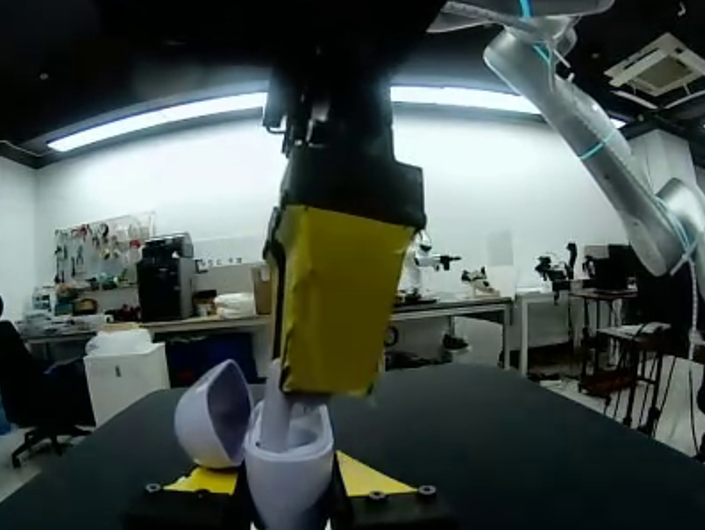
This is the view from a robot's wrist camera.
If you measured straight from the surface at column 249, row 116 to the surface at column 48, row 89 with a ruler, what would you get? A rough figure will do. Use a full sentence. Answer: Taking depth into account, the surface at column 249, row 116 and the surface at column 48, row 89 are 2.08m apart.
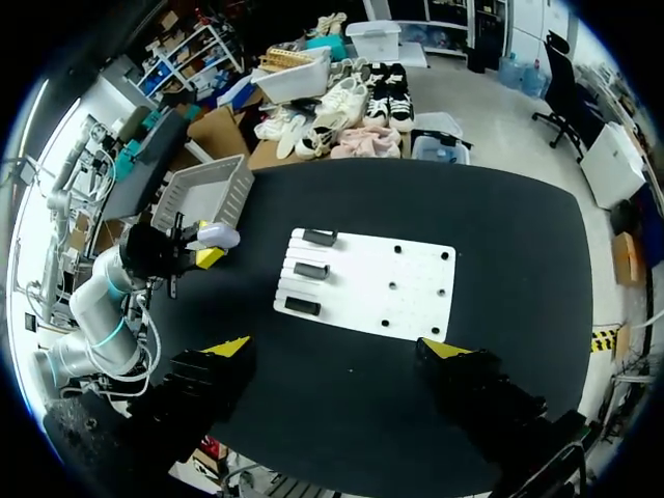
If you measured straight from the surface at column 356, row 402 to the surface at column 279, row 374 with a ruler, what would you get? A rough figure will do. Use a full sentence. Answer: Taking depth into account, the surface at column 356, row 402 and the surface at column 279, row 374 are 0.15m apart.
